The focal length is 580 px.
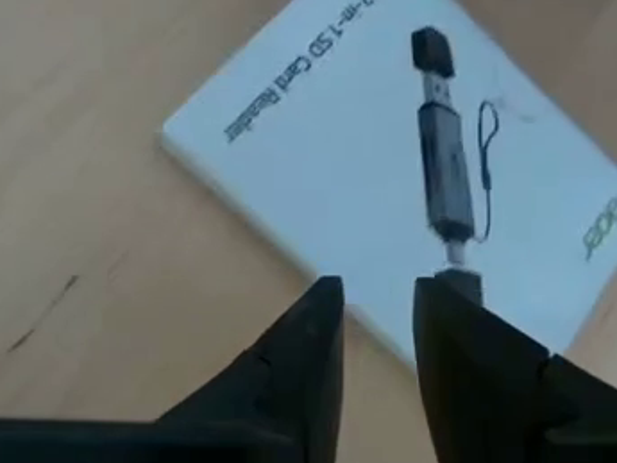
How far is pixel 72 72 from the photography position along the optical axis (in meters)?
0.14

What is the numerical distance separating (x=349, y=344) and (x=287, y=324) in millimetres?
76

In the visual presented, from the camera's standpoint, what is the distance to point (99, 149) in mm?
144

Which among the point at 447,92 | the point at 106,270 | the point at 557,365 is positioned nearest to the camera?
the point at 557,365

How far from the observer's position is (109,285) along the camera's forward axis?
5.52 inches

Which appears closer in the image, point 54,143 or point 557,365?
point 557,365

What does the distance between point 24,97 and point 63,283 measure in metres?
0.05

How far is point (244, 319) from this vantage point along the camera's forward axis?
0.15 metres

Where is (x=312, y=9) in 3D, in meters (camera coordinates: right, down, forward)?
(0.001, -0.060, 0.153)

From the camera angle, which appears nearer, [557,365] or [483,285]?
[557,365]

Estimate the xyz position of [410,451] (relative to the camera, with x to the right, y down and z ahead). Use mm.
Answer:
(27, 59, 158)

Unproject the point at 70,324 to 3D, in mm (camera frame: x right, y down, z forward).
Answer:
(-56, 22, 136)

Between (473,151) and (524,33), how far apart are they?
0.06 metres

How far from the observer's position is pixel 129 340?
0.459ft

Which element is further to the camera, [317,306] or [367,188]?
[367,188]

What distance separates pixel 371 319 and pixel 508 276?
1.66 inches

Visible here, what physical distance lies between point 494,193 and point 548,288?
0.100 ft

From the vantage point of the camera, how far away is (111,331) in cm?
13.9

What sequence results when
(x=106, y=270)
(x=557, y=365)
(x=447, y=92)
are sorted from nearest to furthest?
(x=557, y=365)
(x=106, y=270)
(x=447, y=92)

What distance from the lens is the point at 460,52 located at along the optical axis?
165 mm

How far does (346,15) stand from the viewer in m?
0.15

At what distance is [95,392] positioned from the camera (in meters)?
0.14

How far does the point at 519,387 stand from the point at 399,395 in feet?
0.32
